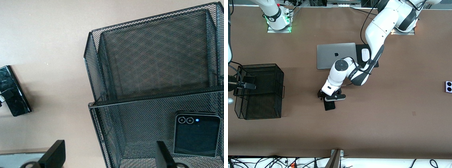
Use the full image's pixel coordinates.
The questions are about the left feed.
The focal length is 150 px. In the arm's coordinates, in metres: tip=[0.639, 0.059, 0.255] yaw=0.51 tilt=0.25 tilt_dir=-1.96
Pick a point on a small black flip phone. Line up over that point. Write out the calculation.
Small black flip phone: at (196, 134)
Going straight down, the gripper lands at: (135, 85)
Gap right in the picture ≈ 0.121 m
Gap up in the picture ≈ -0.046 m
Picture right, in the arm's axes = (cos(yaw), sin(yaw)) = (cos(0.51), sin(0.51)) = (0.873, 0.488)
Picture up, in the arm's axes = (-sin(yaw), cos(yaw)) = (-0.488, 0.873)
Move = gap right · picture right + gap up · picture up = 0.121 · (0.873, 0.488) + (-0.046) · (-0.488, 0.873) = (0.128, 0.019) m
Goal = tip + move = (0.639, 0.059) + (0.128, 0.019) = (0.767, 0.078) m
Length of the move = √(0.128² + 0.019²) = 0.129 m
Lined up to begin with (within 0.02 m)? 0.129 ≥ 0.02, so no
